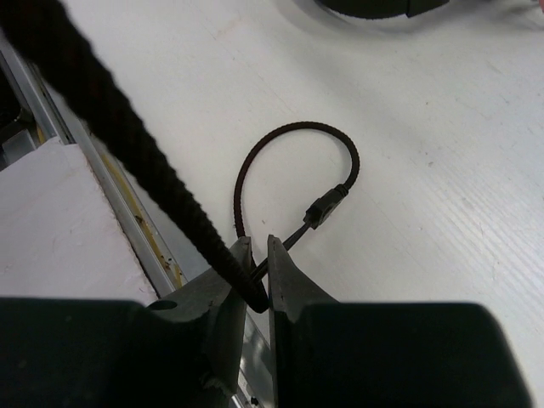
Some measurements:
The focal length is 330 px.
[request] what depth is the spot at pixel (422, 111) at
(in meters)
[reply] 0.204 m
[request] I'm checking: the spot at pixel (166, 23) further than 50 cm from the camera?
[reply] no
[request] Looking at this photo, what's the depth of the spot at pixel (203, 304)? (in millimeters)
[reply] 75 mm
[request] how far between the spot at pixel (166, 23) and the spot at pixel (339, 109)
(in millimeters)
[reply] 157 mm
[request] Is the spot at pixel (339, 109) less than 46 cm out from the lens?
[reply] yes
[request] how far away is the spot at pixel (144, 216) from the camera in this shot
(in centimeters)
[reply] 21.3 cm
